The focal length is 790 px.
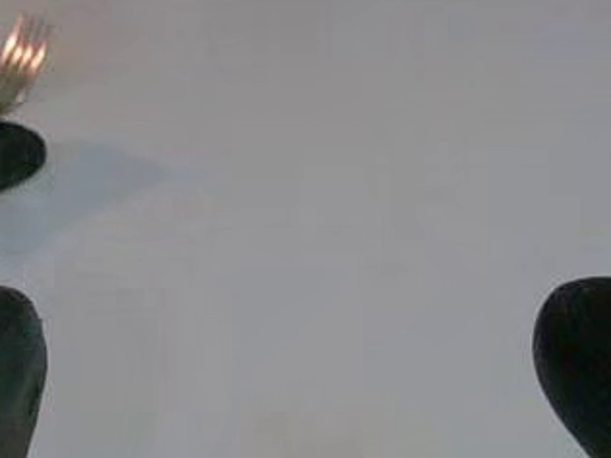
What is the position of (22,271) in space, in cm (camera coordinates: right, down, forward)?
(-8.4, 1.3, 22.3)

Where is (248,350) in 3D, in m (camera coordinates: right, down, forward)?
(-0.015, 0.031, 0.197)

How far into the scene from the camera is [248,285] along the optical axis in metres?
0.218

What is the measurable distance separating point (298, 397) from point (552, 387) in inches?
3.56

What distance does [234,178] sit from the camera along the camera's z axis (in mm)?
261

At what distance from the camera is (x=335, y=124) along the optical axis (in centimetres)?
28.6

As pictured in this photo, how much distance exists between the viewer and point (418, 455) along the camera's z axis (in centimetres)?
16.9

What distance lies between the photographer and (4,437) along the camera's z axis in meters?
0.080

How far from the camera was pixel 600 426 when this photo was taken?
9.3 cm

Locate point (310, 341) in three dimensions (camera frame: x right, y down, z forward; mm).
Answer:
(1, 29, 199)

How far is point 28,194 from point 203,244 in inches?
2.76

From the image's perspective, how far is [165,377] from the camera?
0.625 ft

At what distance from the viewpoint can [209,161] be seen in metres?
0.269

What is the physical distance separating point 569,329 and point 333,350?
106 mm

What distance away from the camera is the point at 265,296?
21.4 cm
